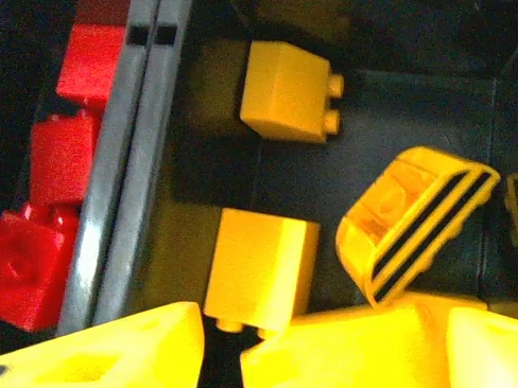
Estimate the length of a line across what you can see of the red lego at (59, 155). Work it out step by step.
Physical size ≈ 3.9 cm
Opposite edges: (51, 203), (67, 117)
Size in the image = √((67 − 51)² + (203 − 117)²) = 87 px
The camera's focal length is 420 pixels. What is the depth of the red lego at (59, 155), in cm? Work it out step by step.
Distance = focal length × physical size ÷ size in the image = 420 × 3.9 ÷ 87 = 18.8 cm
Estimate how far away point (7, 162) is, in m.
0.20
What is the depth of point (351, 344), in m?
0.13
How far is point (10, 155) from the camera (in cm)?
20.0
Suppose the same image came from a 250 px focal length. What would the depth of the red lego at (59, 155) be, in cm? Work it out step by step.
Distance = focal length × physical size ÷ size in the image = 250 × 3.9 ÷ 87 = 11.2 cm
